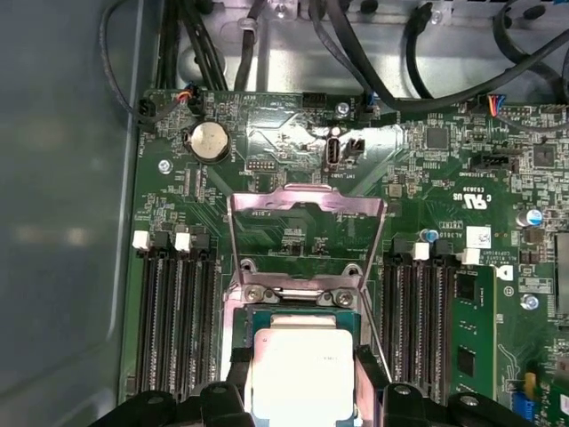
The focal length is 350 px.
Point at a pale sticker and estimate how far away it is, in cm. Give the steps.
Position in the image: (478, 236)
Edge pixels: (466, 237), (491, 237)
Size in the image = 491 − 466 = 25 px
Actual size ≈ 1.3 cm
Distance = focal length × actual size ÷ size in the image = 350 × 1.3 ÷ 25 = 18.2 cm
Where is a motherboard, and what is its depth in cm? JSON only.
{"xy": [467, 276], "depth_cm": 16.6}
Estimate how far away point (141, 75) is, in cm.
19.4
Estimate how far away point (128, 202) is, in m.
0.186
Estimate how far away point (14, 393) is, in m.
0.114
